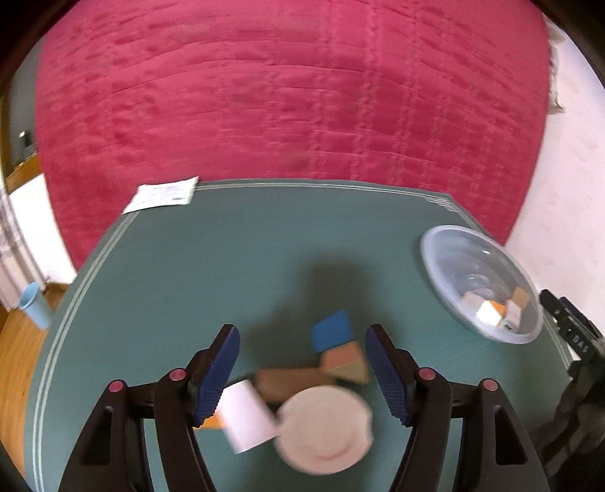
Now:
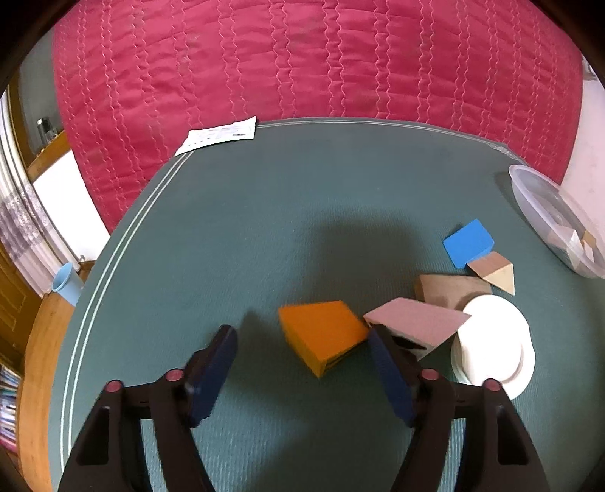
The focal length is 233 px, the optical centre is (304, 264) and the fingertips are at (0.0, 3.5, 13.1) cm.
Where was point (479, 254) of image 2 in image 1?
[336, 344]
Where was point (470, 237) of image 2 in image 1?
[333, 327]
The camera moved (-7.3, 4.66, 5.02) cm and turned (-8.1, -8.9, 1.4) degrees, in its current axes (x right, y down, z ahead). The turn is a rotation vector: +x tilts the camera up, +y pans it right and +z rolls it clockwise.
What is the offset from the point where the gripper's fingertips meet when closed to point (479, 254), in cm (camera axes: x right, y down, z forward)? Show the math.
Same point in image 1: (336, 344)
Lens distortion: too large to triangulate
Depth ~ 13.8 cm
Right of the camera ~ 13.0 cm
Down from the camera ~ -0.8 cm
Offset = (right, down, depth) - fingertips = (13.0, -0.8, 13.8) - (0.0, 3.5, 13.1) = (13.0, -4.3, 0.7) cm
Is that point where the fingertips would close? no
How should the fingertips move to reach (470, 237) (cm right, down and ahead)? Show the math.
Same point in image 1: (333, 327)
Lens distortion: too large to triangulate
Depth ~ 14.8 cm
Right of the camera ~ 13.0 cm
Down from the camera ~ -2.1 cm
Offset = (right, down, depth) - fingertips = (13.0, -2.1, 14.8) - (0.0, 3.5, 13.1) = (13.0, -5.6, 1.7) cm
Is that point where the fingertips would close? no
